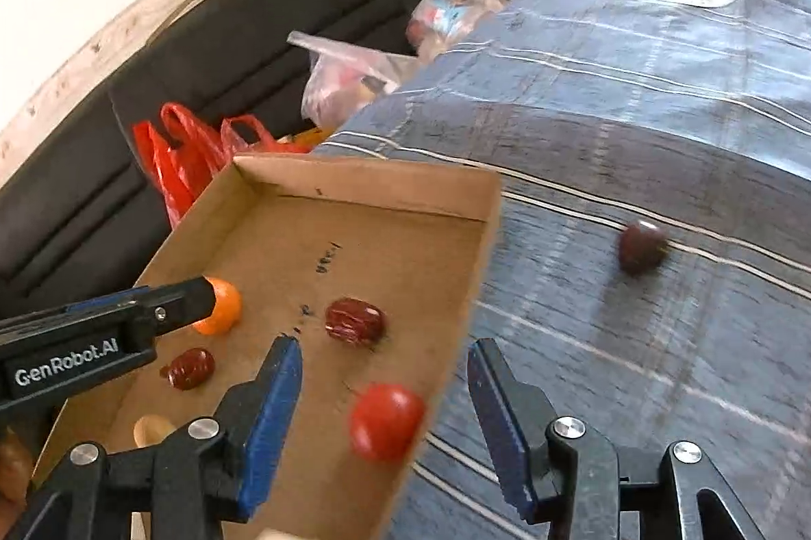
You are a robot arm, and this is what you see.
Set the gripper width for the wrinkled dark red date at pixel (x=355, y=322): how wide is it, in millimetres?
Roughly 22 mm.
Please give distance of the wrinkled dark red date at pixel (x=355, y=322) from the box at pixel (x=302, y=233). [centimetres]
My estimate is 9.3 cm.
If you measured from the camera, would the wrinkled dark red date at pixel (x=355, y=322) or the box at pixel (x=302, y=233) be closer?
The wrinkled dark red date, I think.
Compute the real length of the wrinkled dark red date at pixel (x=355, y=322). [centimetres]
Around 3.1 cm long.
